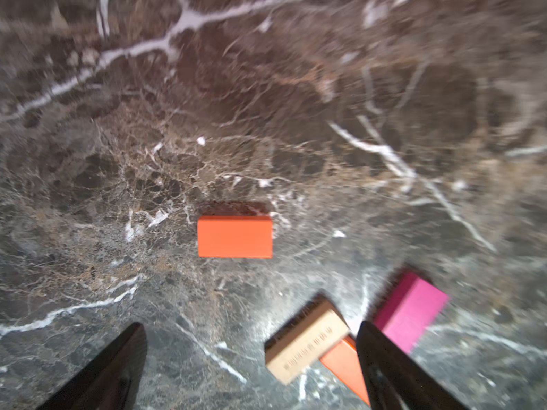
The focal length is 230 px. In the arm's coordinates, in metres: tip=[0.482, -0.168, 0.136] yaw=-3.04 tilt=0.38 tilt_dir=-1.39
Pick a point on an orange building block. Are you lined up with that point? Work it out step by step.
Orange building block: pixel (230, 236)
Spot straight below the gripper: (252, 258)
Gap right in the image ≈ -0.017 m
Gap up in the image ≈ 0.017 m
Image right, in the arm's axes = (cos(yaw), sin(yaw)) = (cos(-3.04), sin(-3.04)) = (-0.995, -0.101)
Image up, in the arm's axes = (-sin(yaw), cos(yaw)) = (0.101, -0.995)
Move = gap right * image right + gap up * image up = -0.017 * (-0.995, -0.101) + 0.017 * (0.101, -0.995) = (0.019, -0.015) m
New position = tip + move = (0.482, -0.168) + (0.019, -0.015) = (0.501, -0.183) m
Length of the move = sqrt(0.019^2 + (-0.015)^2) = 0.024 m
Lined up (within 0.02 m)? 0.024 >= 0.02, so no
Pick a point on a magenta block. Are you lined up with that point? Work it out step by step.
Magenta block: pixel (417, 301)
Spot straight below the gripper: (252, 258)
Gap right in the image ≈ 0.133 m
Gap up in the image ≈ -0.033 m
Image right, in the arm's axes = (cos(yaw), sin(yaw)) = (cos(-3.04), sin(-3.04)) = (-0.995, -0.101)
Image up, in the arm's axes = (-sin(yaw), cos(yaw)) = (0.101, -0.995)
Move = gap right * image right + gap up * image up = 0.133 * (-0.995, -0.101) + (-0.033) * (0.101, -0.995) = (-0.136, 0.019) m
New position = tip + move = (0.482, -0.168) + (-0.136, 0.019) = (0.346, -0.149) m
Length of the move = sqrt((-0.136)^2 + 0.019^2) = 0.137 m
Lined up (within 0.02 m)? 0.137 >= 0.02, so no
